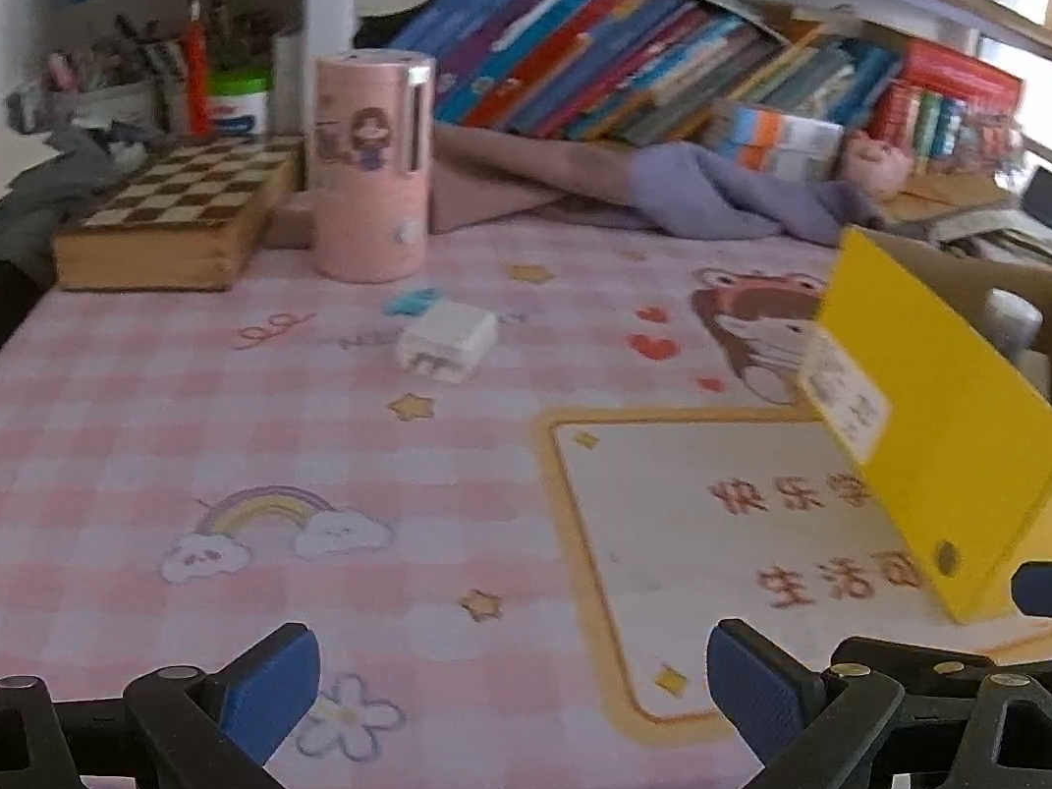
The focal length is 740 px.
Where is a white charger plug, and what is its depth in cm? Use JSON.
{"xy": [447, 343], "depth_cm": 42.2}
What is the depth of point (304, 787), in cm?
23.3
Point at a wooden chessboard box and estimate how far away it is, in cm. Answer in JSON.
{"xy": [181, 210], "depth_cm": 49.5}
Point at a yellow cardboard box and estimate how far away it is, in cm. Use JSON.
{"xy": [976, 447], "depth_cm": 30.9}
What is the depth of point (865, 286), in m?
0.397
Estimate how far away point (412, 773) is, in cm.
24.3
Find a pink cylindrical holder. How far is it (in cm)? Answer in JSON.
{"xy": [372, 167], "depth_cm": 47.1}
